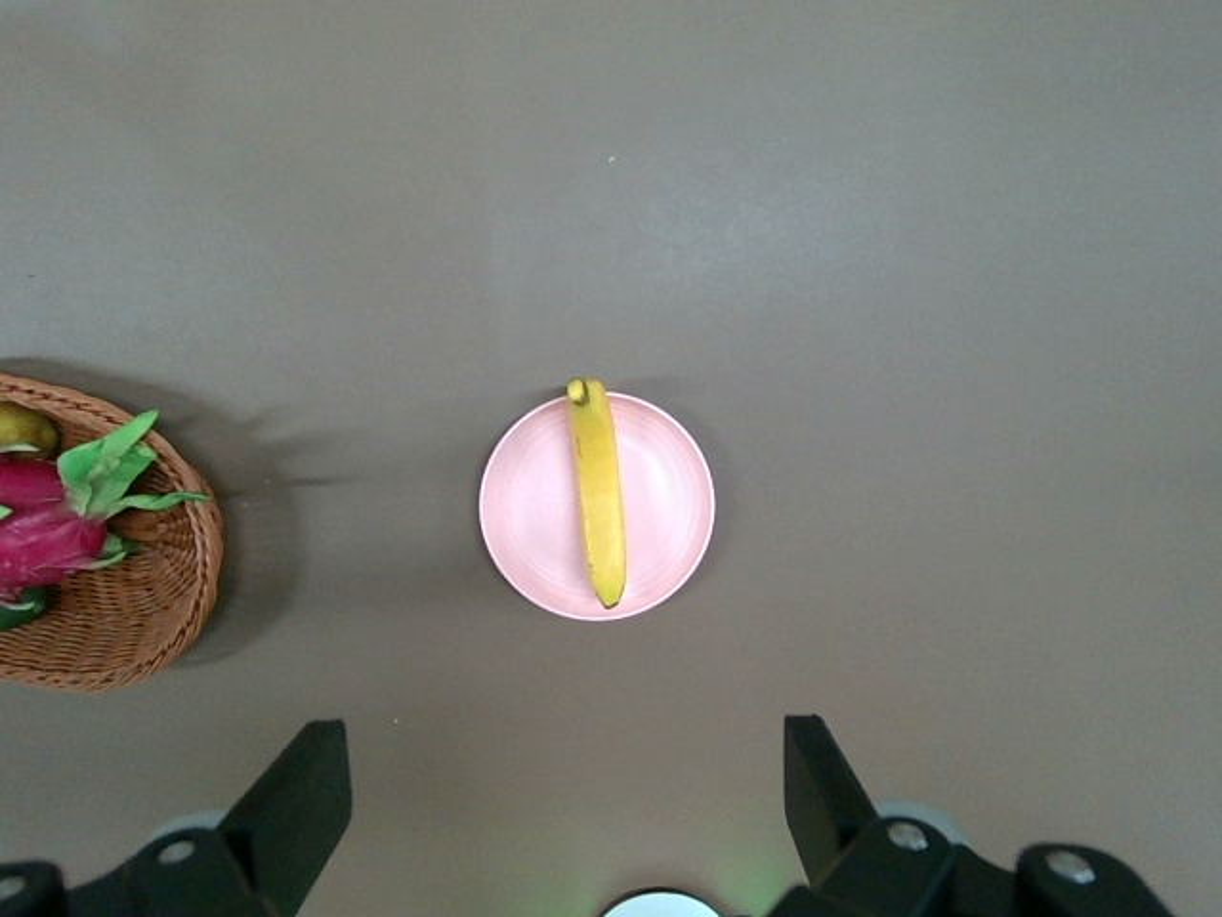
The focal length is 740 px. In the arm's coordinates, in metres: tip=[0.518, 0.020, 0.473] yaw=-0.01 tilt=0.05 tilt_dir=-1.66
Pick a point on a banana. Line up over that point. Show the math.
Banana: pixel (592, 428)
Going straight down, the gripper lands at: (598, 443)
Gap right in the picture ≈ -0.004 m
Gap up in the picture ≈ 0.013 m
Picture right, in the arm's axes = (cos(yaw), sin(yaw)) = (cos(-0.01), sin(-0.01)) = (1.000, -0.010)
Picture up, in the arm's axes = (-sin(yaw), cos(yaw)) = (0.010, 1.000)
Move = gap right * picture right + gap up * picture up = -0.004 * (1.000, -0.010) + 0.013 * (0.010, 1.000) = (-0.004, 0.013) m
Target = tip + move = (0.518, 0.020) + (-0.004, 0.013) = (0.514, 0.033) m
Distance to move = sqrt((-0.004)^2 + 0.013^2) = 0.014 m
Lined up before the move (within 0.02 m)? 0.014 < 0.02, so yes
